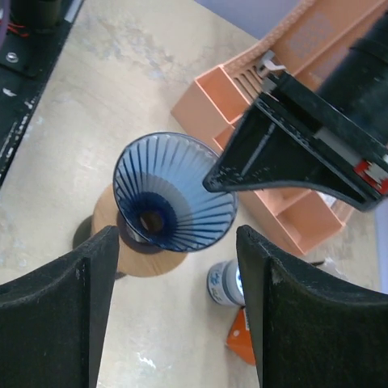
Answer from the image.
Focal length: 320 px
The lateral correction needed for the small blue-white can at (227,283) is to the right.
In the gripper's forward direction, the gap from the tips to the small blue-white can at (227,283) measures 9.5 centimeters.
The fingertips would draw even with the cone at (174,194) after a forward move of 9.5 centimeters.
The horizontal offset in the image from the tool tip to the cone at (174,194) is 0.3 centimeters left.
